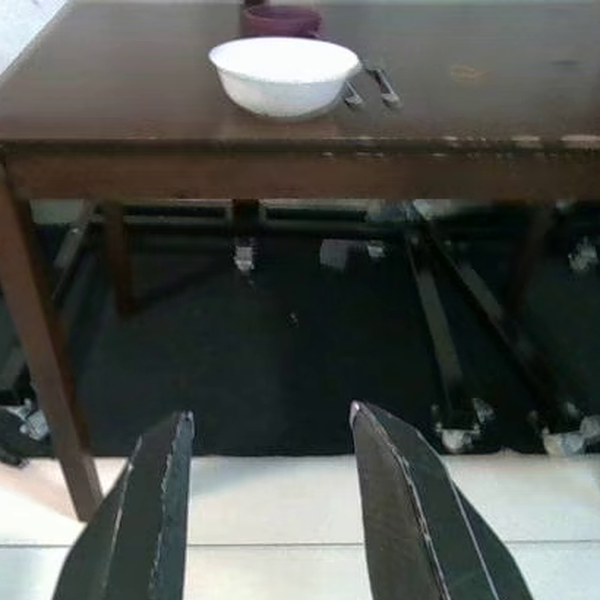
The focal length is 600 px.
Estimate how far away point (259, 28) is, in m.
0.749
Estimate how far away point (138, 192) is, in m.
0.634
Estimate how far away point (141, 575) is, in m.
0.071
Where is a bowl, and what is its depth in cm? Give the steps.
Position in the image: (277, 87)
Opposite edges: (220, 78), (347, 78)
Size in pixels = 347 - 220 = 127 px
Actual size ≈ 13.3 cm
Depth = focal length * actual size / size in pixels = 600 * 13.3 / 127 = 62.8 cm
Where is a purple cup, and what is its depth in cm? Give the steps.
Position in the image: (264, 21)
Opposite edges: (243, 20), (320, 22)
Size in pixels = sqrt((320 - 243)^2 + (22 - 20)^2) = 77 px
Actual size ≈ 9.8 cm
Depth = focal length * actual size / size in pixels = 600 * 9.8 / 77 = 76.4 cm
